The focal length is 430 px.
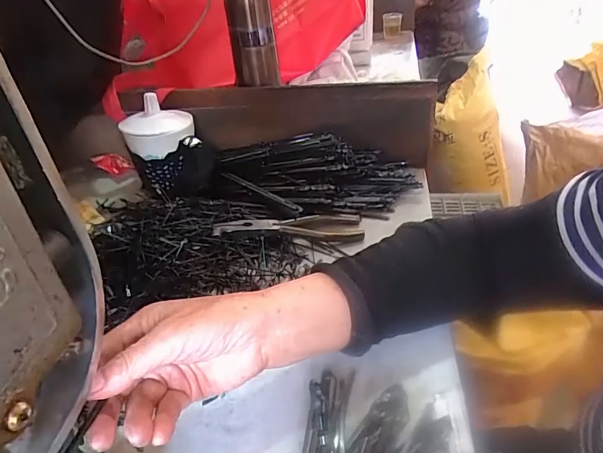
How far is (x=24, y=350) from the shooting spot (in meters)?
0.153

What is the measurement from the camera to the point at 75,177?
63.0 cm

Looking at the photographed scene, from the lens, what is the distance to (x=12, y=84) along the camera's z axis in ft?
0.563

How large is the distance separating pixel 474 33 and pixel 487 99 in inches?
27.92

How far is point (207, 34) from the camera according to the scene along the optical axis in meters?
0.706

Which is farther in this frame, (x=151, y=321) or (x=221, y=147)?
(x=221, y=147)

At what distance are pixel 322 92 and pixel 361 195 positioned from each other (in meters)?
0.159

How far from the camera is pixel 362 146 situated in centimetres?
58.9

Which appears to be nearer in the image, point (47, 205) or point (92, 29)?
point (47, 205)

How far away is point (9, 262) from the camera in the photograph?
5.74 inches

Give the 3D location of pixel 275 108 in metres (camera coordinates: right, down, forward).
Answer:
(-0.036, -0.163, 0.590)

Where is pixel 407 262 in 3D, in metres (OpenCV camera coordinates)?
(0.077, 0.026, 0.307)

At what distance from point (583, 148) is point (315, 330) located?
0.948 metres

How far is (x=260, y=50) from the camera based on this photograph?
581 mm

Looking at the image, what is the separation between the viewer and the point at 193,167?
548 millimetres

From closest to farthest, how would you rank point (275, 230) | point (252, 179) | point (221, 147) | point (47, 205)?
point (47, 205), point (275, 230), point (252, 179), point (221, 147)

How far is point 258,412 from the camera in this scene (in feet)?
1.006

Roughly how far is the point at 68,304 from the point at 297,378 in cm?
19.4

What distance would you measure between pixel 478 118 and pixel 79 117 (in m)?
1.327

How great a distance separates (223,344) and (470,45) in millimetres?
2129

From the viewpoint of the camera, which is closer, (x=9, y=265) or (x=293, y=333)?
(x=9, y=265)

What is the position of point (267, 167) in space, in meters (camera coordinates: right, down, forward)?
(-0.044, -0.076, 0.548)

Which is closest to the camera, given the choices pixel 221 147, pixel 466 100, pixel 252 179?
pixel 252 179
